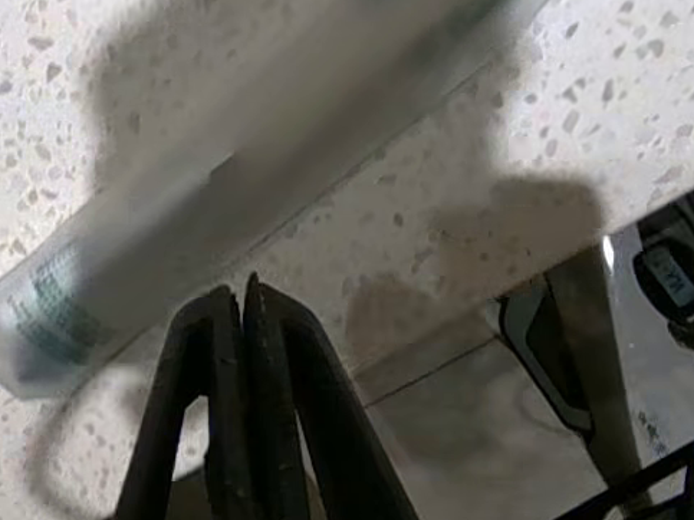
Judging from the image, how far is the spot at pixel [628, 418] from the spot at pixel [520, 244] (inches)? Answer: 29.3 inches
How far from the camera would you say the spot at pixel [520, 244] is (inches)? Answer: 9.3 inches
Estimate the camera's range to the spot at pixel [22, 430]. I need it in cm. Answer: 25.5 centimetres
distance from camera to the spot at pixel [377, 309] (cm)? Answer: 24.2 centimetres
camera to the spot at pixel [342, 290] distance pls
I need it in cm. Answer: 24.1 centimetres
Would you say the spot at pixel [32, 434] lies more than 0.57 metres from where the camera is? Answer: no
